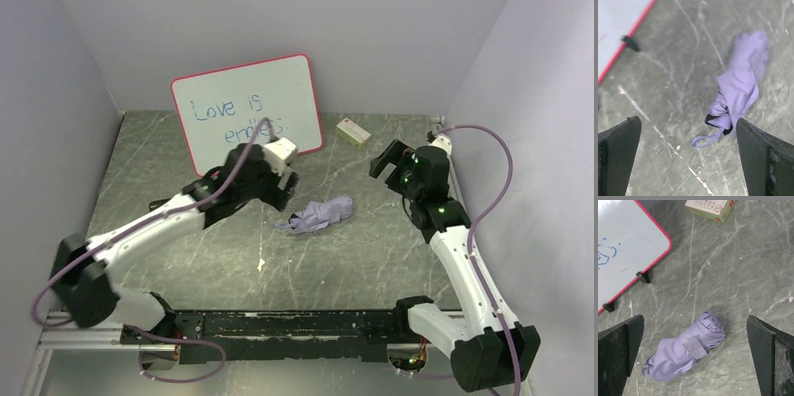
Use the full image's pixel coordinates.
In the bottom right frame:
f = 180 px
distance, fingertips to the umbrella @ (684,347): 21.3 centimetres.
